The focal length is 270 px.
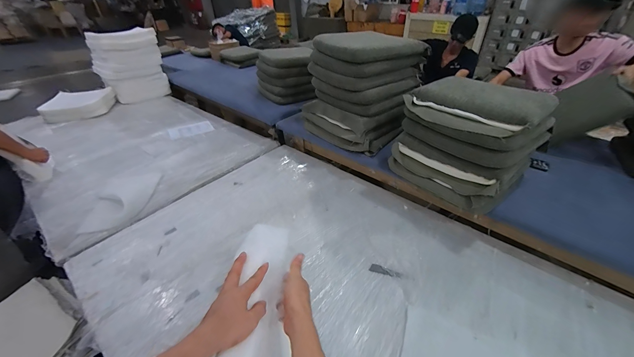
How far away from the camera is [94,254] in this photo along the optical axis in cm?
108.5

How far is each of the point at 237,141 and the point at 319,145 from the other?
0.58 m

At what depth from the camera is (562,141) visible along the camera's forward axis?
4.371 ft

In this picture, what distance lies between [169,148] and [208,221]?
0.87 m

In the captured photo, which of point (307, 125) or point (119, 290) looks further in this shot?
point (307, 125)

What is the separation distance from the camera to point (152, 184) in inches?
55.39

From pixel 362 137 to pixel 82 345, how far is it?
1256 millimetres

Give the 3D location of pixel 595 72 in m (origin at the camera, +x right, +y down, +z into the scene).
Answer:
(1.619, -0.617, 1.552)

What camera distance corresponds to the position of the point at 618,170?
45.39 inches

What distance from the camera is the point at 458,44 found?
204.1cm

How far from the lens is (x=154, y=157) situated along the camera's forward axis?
5.525ft

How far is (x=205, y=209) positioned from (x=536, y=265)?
1.39 meters

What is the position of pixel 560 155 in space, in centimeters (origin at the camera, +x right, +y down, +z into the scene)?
(116.4, -10.9, 127.4)

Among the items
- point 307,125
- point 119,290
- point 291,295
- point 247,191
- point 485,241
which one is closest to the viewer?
point 291,295

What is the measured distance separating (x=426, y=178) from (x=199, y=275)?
3.155 feet

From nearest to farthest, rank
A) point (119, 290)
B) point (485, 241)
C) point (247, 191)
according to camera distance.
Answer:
point (119, 290)
point (485, 241)
point (247, 191)

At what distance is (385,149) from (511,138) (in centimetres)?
58.1

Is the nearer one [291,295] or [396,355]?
[291,295]

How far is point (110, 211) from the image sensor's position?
124.4 centimetres

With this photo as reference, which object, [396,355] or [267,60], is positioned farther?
[267,60]

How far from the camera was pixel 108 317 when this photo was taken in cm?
86.6

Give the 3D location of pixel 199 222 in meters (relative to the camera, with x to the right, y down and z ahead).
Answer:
(-0.528, 0.199, 1.196)

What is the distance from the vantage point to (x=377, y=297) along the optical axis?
897 millimetres
